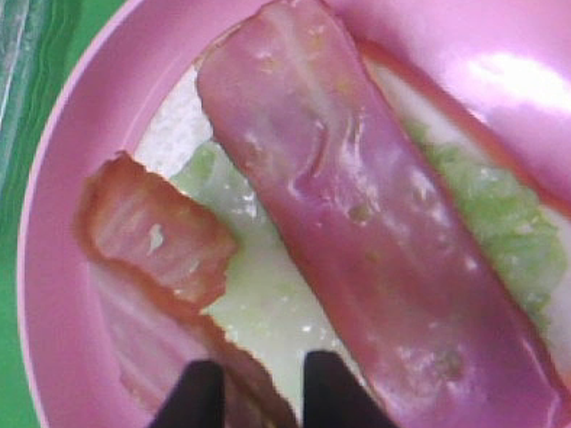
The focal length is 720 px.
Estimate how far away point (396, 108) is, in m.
0.185
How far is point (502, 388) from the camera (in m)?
0.170
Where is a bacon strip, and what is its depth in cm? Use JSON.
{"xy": [449, 356], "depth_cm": 17.4}
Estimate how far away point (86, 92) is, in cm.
22.3
